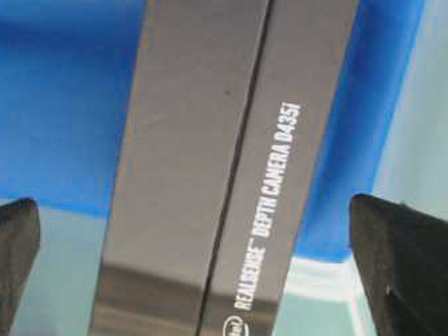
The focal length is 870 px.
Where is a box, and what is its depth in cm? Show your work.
Position in the image: (227, 109)
Edges: (132, 85), (326, 124)
Span in pixels = √((326 - 132)² + (124 - 85)²) = 198 px
Actual span ≈ 5.2 cm
Depth = focal length · actual span / span in pixels = 870 · 5.2 / 198 = 22.8 cm
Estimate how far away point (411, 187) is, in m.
0.324
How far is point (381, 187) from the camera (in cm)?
33.1
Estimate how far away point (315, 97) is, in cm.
22.6
